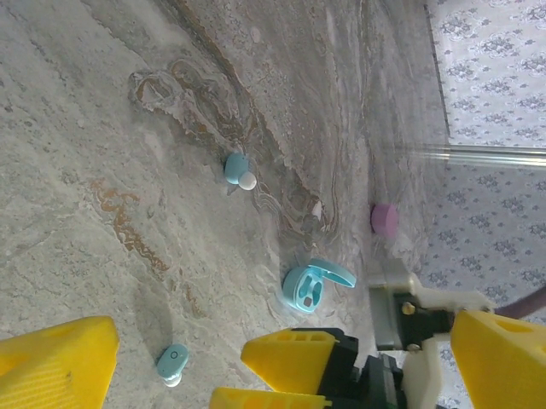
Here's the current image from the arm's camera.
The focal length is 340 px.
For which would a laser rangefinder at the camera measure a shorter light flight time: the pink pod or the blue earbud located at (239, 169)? The blue earbud.
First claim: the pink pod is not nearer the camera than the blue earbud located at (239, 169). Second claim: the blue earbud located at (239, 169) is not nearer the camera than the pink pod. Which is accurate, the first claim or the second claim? The first claim.
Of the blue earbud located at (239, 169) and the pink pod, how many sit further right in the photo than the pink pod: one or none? None.
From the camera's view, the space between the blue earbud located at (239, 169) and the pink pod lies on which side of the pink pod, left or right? Left.
